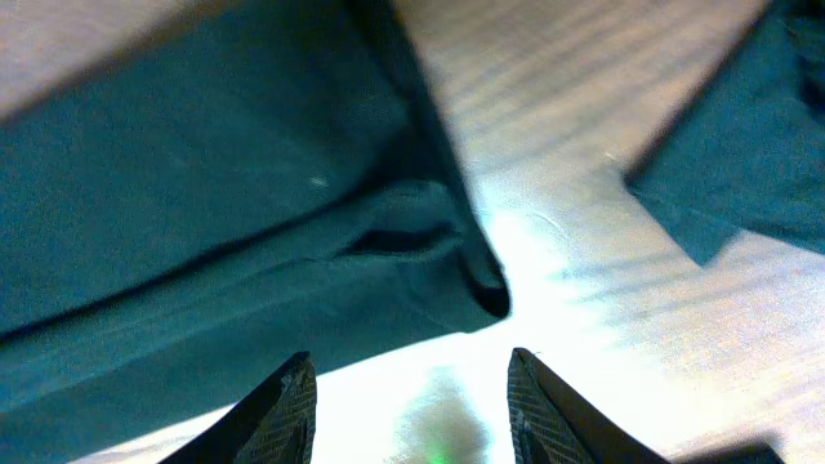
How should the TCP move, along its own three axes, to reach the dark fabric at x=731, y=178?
Right 12.5 cm, up 2.3 cm, forward 8.4 cm
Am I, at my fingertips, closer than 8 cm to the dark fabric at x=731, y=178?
No
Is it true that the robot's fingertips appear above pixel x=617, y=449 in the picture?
Yes
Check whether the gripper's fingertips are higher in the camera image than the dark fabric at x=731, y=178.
No
